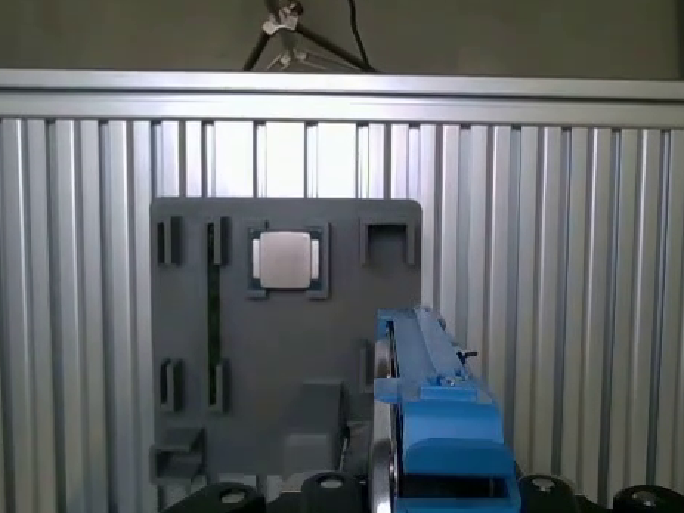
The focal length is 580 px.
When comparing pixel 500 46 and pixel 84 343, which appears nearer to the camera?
pixel 84 343

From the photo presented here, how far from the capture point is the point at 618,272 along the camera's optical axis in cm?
44.9

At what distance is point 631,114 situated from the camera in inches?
17.45

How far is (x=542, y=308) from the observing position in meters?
0.451

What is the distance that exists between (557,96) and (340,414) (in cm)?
30.1

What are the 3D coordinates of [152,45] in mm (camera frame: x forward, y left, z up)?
(1239, 396, 443)

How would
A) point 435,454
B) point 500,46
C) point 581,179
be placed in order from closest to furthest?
point 435,454, point 581,179, point 500,46

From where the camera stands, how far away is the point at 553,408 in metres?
0.455

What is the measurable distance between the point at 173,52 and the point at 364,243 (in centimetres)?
98.4

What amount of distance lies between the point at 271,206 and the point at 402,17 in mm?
923

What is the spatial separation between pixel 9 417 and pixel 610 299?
0.487 meters

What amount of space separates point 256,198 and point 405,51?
89.0 centimetres

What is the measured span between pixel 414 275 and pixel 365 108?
134mm

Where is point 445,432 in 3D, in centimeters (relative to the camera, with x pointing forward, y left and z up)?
(10.3, -1.9, -3.2)

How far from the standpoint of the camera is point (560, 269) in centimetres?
45.1

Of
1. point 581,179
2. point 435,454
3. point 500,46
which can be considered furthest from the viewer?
point 500,46

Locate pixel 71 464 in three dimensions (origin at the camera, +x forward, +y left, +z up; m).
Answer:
(0.466, 0.214, -0.165)

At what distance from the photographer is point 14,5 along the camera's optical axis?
1252 millimetres

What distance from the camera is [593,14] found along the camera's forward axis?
1214 mm

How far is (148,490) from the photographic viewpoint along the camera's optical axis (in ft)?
1.527

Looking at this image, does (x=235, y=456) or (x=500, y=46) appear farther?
(x=500, y=46)

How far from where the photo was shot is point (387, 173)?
17.68 inches

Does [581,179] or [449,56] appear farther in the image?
[449,56]
